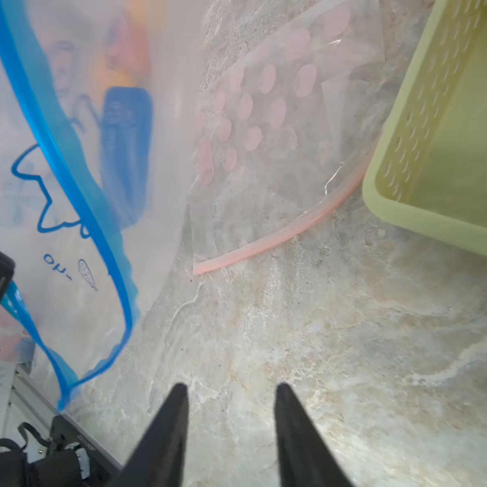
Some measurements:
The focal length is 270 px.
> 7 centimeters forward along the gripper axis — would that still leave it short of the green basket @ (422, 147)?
Yes.
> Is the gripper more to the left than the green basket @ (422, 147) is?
Yes.
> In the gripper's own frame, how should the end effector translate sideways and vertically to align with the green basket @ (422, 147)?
Right: 13.4 centimeters, then up: 5.8 centimeters.
